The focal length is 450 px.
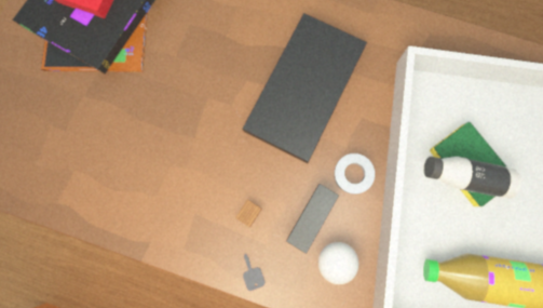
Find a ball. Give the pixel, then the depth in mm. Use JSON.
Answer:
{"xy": [338, 263], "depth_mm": 616}

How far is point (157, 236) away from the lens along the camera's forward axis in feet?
2.260

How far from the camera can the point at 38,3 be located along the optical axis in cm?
70.4

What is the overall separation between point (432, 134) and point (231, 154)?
12.32 inches

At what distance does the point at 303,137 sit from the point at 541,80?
37.1 cm

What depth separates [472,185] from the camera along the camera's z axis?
0.594m

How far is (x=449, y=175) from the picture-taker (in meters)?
0.591

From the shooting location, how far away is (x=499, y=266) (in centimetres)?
60.5

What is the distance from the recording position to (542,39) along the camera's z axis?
135.2 cm

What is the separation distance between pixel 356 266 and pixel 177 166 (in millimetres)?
303

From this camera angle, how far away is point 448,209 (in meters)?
0.670

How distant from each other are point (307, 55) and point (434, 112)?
21.9cm

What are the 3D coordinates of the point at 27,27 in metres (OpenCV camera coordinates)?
(-0.381, -0.198, 0.700)

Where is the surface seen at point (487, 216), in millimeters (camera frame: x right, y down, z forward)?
(323, 93, 666)

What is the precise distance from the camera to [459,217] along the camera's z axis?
66.8 centimetres

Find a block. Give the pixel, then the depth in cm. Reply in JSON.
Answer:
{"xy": [248, 213], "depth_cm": 67.1}

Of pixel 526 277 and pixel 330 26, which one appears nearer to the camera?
pixel 526 277
